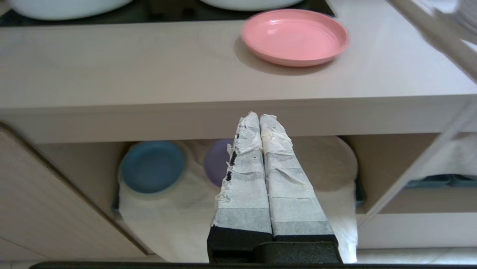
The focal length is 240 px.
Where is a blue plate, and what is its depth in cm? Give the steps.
Position in the image: (152, 166)
Endpoints: (120, 167), (184, 167)
Size in pixels = 184 - 120 = 64 px
Real size: about 19.5 cm
Distance = focal length * real size / size in pixels = 240 * 19.5 / 64 = 73.1 cm
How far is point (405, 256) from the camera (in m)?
1.005
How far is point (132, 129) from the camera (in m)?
0.406
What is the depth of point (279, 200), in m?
0.089
